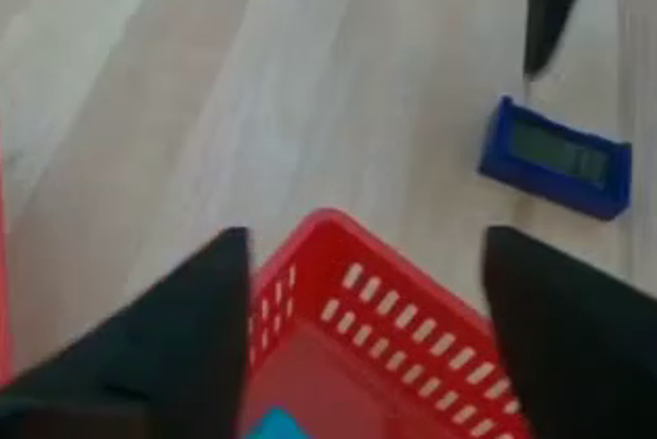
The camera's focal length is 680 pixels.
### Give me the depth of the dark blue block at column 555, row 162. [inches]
12 in

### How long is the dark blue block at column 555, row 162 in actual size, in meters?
0.06 m

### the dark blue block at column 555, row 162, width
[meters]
0.03 m

